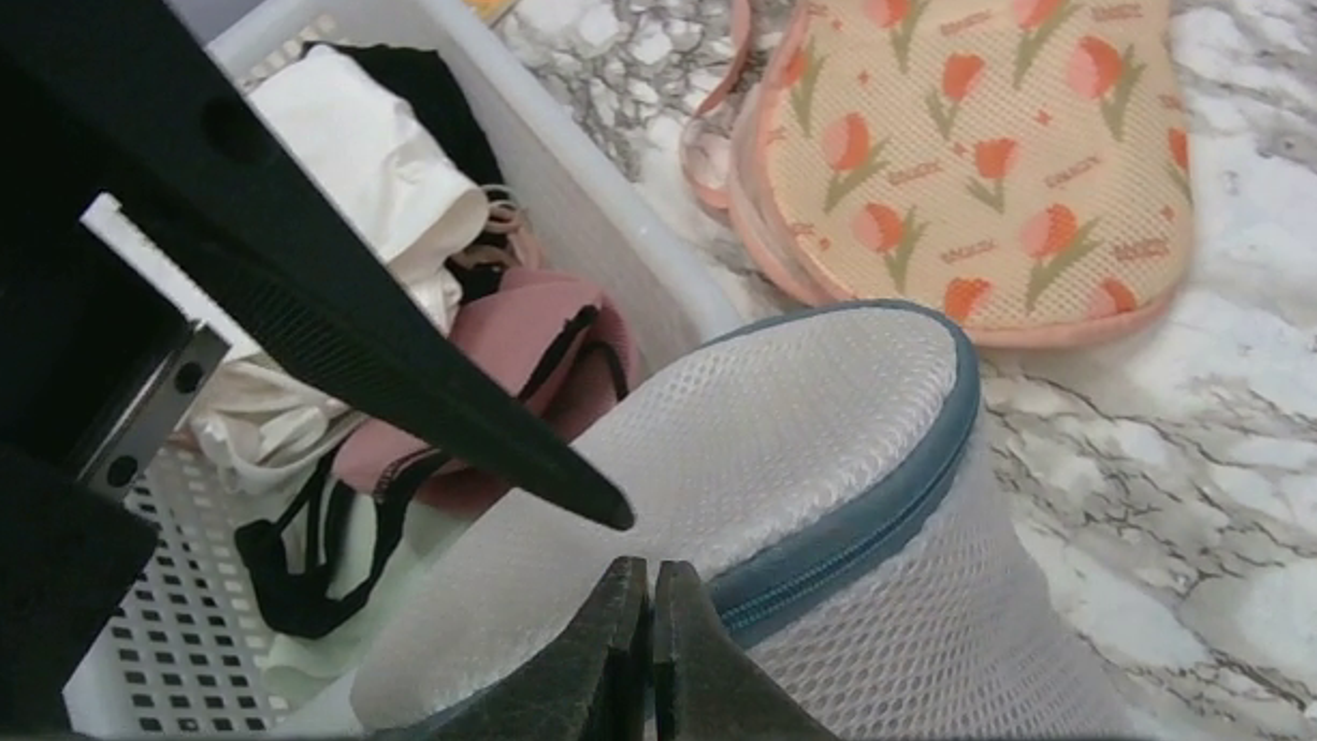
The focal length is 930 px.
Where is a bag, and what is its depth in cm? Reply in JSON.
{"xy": [957, 175], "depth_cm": 39.5}
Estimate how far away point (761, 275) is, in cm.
42.6
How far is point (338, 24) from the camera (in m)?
0.457
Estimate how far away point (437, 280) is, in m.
0.395
